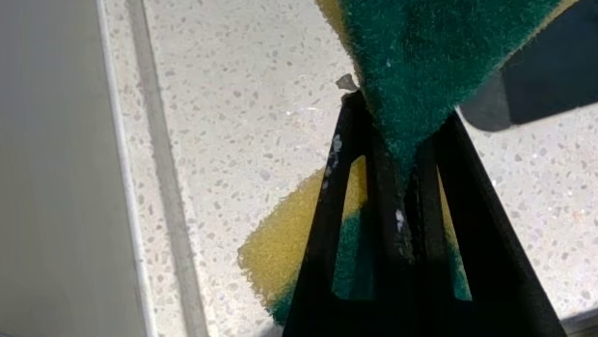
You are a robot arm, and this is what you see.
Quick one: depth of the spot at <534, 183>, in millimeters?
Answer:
That's 316mm.
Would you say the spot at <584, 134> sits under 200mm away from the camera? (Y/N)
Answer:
N
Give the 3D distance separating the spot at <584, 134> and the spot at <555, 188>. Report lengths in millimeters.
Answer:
~36mm
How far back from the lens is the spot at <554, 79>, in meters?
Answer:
0.345m or so.
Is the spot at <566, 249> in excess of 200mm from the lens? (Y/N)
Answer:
Y
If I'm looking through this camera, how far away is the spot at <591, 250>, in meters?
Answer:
It's about 0.300m away.
